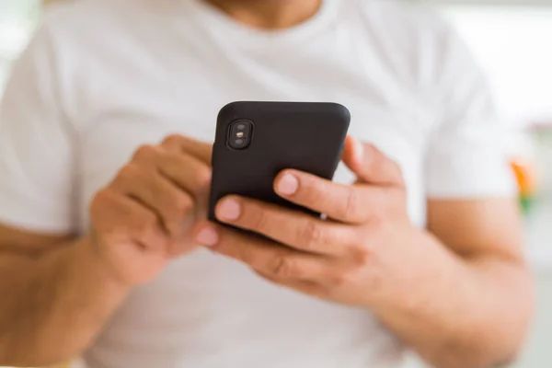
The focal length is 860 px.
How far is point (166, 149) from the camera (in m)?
0.535
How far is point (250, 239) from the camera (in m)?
0.529
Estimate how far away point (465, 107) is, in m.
0.664
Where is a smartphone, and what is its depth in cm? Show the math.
Pixel: (273, 147)
Edges: (212, 169), (349, 120)
Size in the image = √((349 − 212)² + (169 − 120)²) = 145 px
Real size ≈ 8.0 cm
Distance from the camera = focal length × real size ÷ size in the image = 860 × 8.0 ÷ 145 = 47.4 cm
